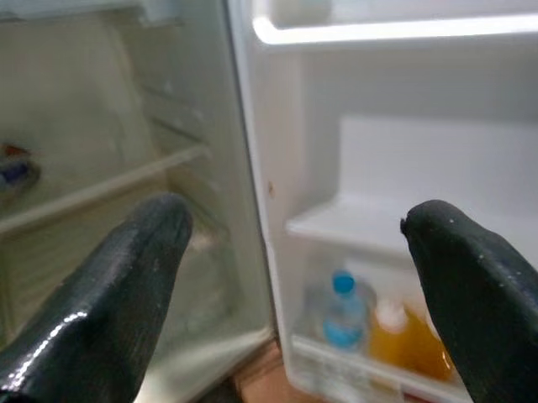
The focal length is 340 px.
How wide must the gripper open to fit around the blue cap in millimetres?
28 mm
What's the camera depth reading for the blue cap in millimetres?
458 mm
